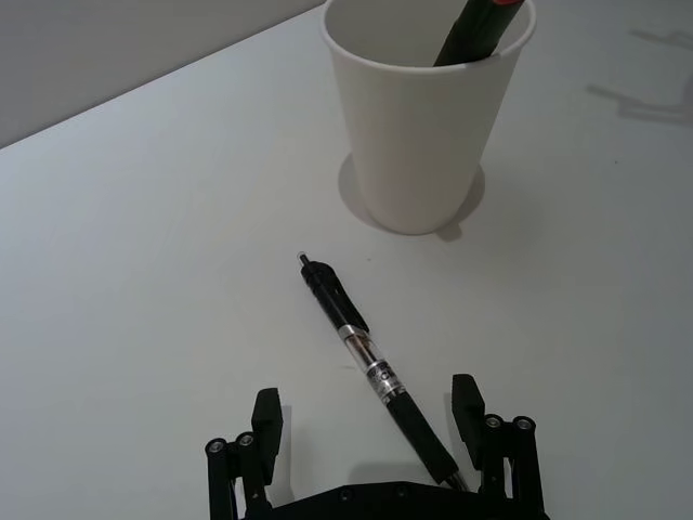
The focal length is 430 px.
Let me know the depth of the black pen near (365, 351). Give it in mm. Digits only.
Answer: 207
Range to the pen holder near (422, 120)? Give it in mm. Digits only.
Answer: 171
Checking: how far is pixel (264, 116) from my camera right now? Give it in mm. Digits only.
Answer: 322
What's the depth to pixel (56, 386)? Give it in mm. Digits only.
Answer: 209
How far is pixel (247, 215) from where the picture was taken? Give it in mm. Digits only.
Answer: 265
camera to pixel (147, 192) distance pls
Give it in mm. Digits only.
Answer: 284
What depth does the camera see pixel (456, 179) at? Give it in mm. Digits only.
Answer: 215
